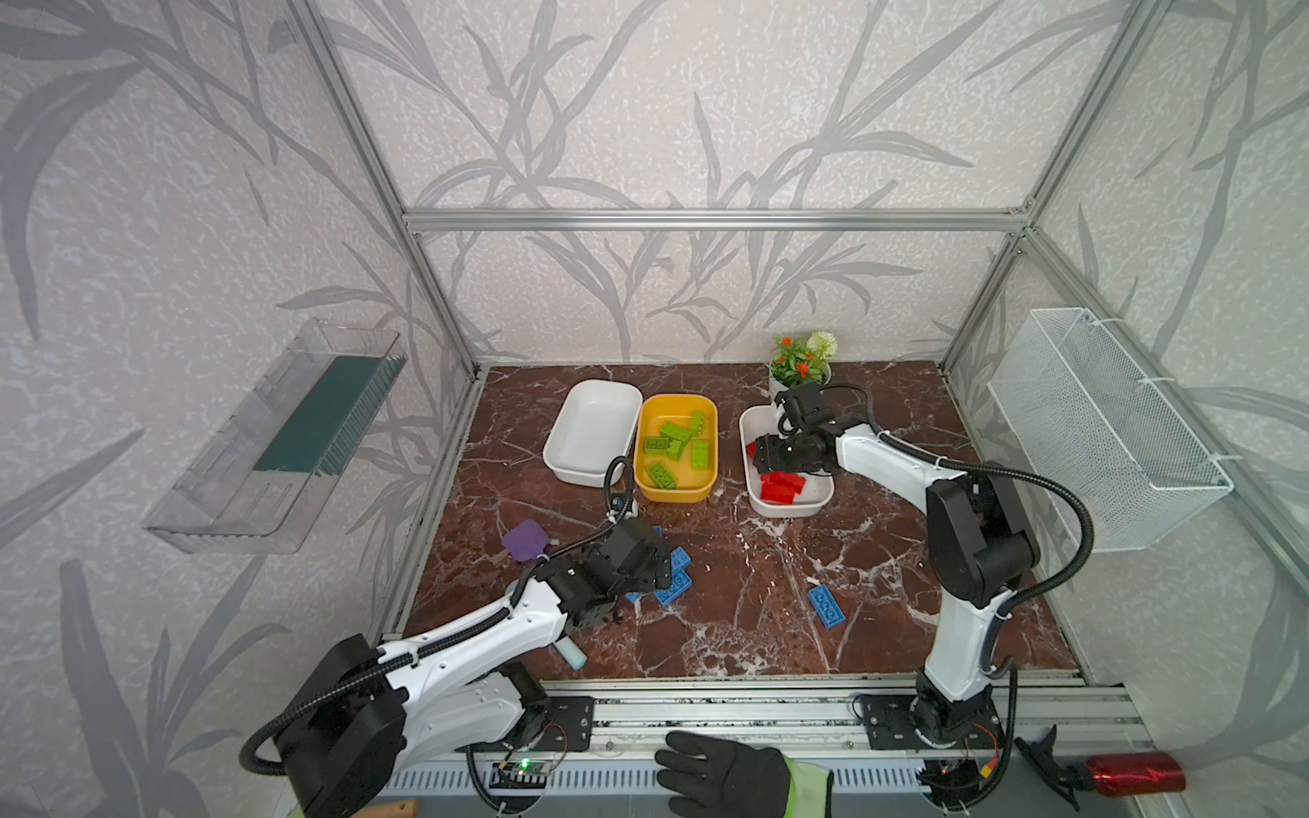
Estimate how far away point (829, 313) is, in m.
1.166
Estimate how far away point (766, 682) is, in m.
0.815
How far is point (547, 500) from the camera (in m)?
1.001
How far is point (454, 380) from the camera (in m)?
1.212
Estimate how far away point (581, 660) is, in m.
0.798
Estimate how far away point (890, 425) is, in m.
1.103
